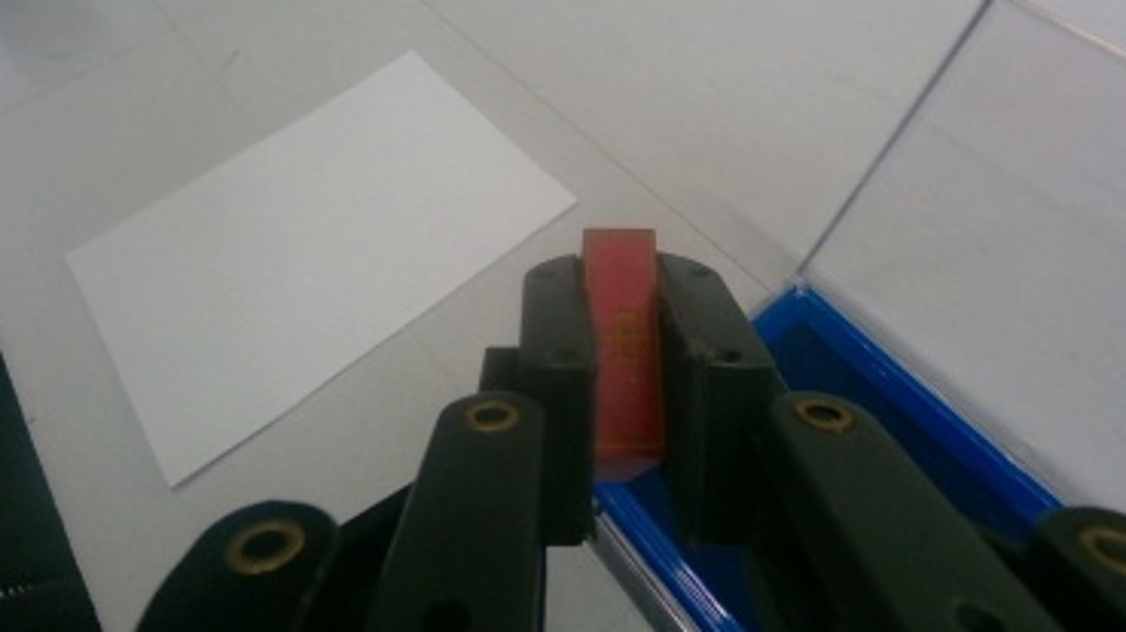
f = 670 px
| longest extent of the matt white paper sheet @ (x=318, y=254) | 15.0 cm |
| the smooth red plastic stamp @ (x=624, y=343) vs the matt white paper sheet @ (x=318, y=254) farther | the matt white paper sheet |
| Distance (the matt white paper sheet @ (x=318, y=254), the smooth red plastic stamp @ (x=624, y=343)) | 15.7 cm |
